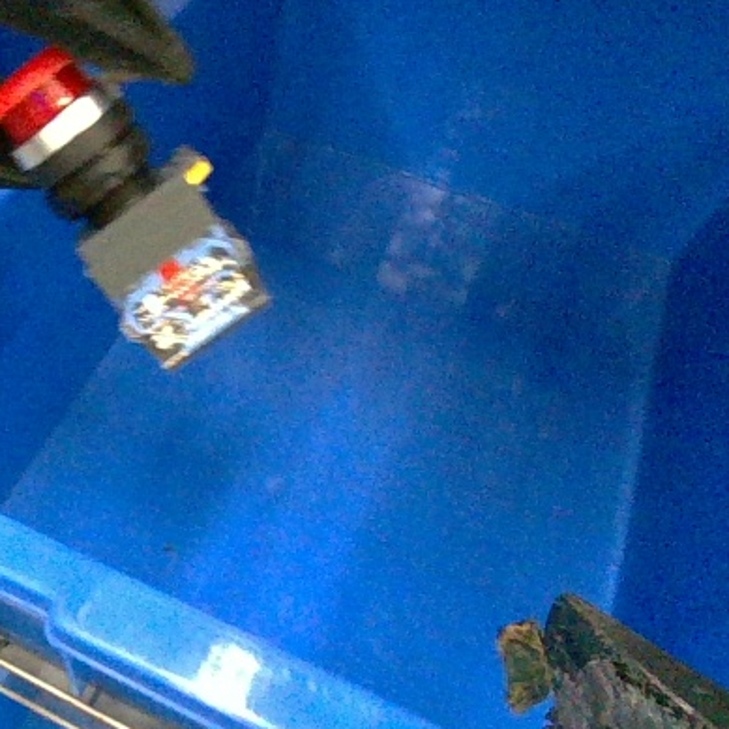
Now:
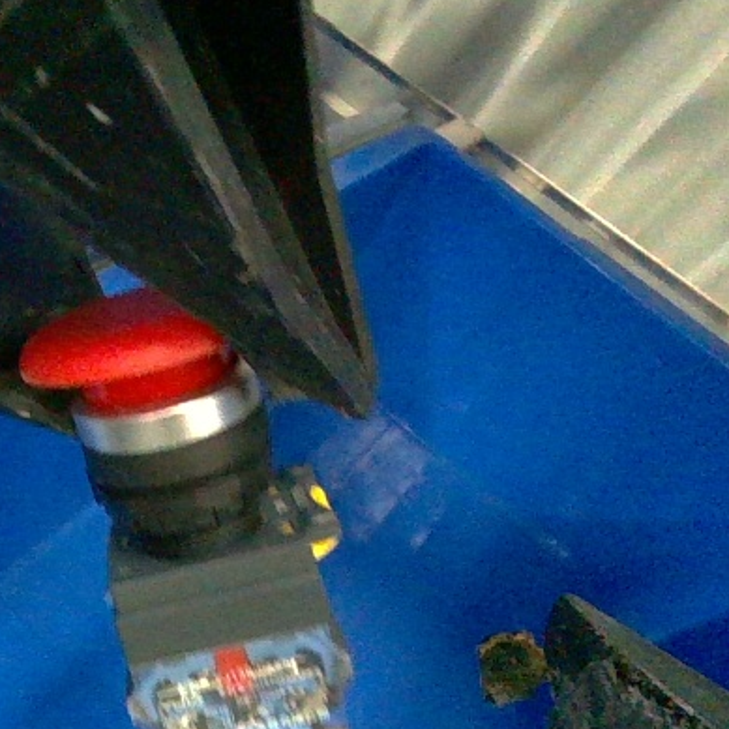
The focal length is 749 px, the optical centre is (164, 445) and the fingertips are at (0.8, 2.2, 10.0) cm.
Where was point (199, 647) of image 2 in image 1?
[147, 268]
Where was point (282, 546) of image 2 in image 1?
[166, 182]
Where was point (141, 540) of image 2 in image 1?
[86, 217]
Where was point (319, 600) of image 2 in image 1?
[204, 210]
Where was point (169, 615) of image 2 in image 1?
[119, 255]
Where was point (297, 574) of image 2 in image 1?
[184, 198]
